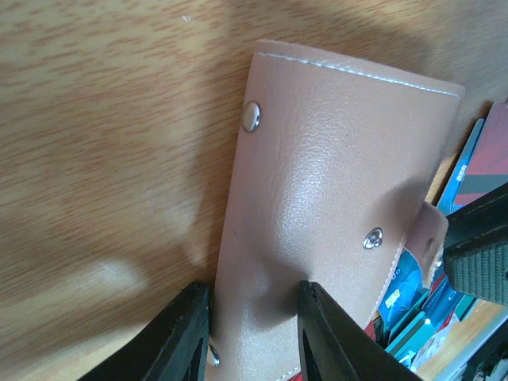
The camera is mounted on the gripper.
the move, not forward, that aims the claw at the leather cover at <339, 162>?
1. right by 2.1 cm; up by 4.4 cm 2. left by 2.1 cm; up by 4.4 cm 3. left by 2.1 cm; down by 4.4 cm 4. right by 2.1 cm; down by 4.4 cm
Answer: 1. right by 2.1 cm; up by 4.4 cm
